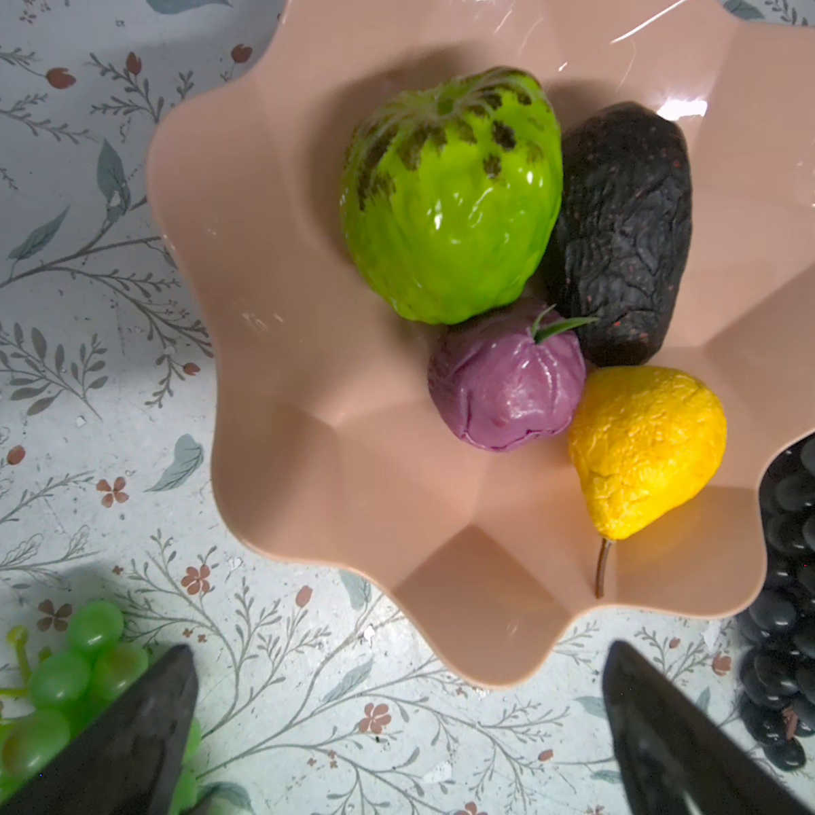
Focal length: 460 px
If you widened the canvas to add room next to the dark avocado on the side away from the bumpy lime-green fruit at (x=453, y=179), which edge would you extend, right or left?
Right
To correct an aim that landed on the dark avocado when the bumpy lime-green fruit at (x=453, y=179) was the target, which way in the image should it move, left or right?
Left
